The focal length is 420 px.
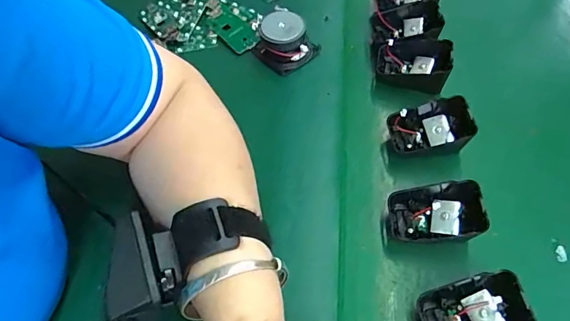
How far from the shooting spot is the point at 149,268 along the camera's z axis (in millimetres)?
251

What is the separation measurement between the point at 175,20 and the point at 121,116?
21.0 cm

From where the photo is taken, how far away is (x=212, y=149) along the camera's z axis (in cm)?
31.2

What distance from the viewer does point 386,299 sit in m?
0.300

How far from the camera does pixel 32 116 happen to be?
0.774 ft

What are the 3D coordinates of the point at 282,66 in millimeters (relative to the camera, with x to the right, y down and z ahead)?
(-1, -92, 410)

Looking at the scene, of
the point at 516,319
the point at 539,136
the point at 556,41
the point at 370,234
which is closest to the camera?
the point at 516,319

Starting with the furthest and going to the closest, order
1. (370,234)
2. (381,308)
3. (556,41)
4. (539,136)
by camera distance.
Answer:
(539,136)
(556,41)
(370,234)
(381,308)

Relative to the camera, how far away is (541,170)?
977 millimetres

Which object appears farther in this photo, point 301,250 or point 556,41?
point 556,41

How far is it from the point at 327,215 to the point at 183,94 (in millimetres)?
142

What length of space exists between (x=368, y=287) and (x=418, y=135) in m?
0.138

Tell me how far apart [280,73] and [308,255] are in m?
0.184

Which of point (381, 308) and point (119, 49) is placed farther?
point (381, 308)

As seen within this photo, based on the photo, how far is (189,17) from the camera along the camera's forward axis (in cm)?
45.2

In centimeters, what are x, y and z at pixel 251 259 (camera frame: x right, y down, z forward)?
(-1.9, 5.7, 24.3)

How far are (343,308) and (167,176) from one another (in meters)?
0.158

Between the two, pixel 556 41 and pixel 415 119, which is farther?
pixel 556 41

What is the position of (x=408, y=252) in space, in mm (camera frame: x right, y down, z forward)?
(99, 73, 323)

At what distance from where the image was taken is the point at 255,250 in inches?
9.74

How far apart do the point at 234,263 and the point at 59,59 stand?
146 mm

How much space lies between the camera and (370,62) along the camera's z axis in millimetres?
419

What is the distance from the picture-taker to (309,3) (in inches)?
18.16
